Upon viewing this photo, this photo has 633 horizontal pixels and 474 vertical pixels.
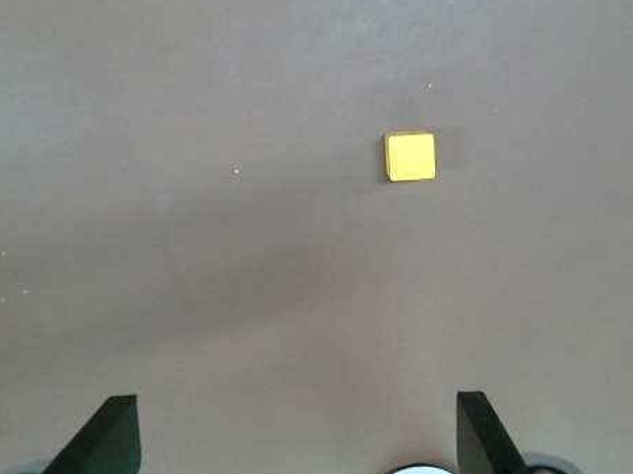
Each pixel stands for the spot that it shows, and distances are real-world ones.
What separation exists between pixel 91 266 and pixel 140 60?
0.263 meters

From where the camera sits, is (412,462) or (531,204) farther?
(412,462)

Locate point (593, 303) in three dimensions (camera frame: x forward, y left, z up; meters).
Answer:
(0.674, -0.350, -0.084)

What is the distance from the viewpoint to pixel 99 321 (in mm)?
707

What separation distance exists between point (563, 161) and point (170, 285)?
1.652 feet

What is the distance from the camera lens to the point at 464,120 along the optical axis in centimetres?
61.7

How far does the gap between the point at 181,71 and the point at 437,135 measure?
0.304m

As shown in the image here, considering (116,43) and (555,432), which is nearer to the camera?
(116,43)

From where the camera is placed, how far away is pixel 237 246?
671mm

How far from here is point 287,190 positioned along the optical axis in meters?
0.649

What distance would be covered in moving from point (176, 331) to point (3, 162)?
293mm

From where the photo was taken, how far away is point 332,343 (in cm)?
70.4

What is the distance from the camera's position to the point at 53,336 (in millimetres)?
716

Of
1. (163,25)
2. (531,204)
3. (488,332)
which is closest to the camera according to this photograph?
(163,25)

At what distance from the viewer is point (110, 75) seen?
0.618 meters

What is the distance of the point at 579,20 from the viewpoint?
0.579 metres

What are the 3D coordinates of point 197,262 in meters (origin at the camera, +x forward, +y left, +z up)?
(0.679, 0.148, -0.031)

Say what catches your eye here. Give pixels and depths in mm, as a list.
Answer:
- yellow block [410, 156]: 584 mm
